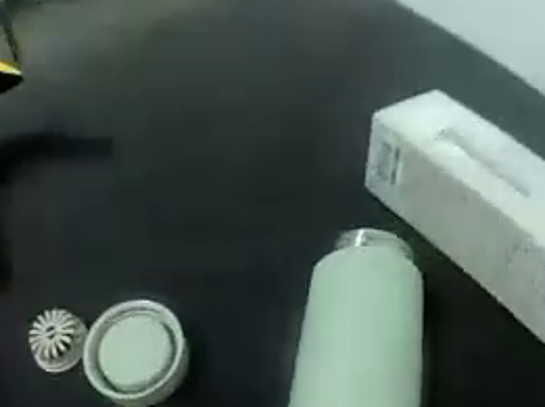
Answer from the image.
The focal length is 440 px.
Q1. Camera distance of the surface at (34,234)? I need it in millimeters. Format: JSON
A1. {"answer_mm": 324}

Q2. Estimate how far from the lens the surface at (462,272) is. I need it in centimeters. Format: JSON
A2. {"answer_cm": 27.1}

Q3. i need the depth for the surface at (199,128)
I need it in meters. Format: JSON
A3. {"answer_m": 0.402}

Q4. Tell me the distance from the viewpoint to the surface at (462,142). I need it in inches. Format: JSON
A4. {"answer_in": 10.3}

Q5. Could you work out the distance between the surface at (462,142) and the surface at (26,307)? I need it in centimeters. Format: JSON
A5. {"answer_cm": 31.6}

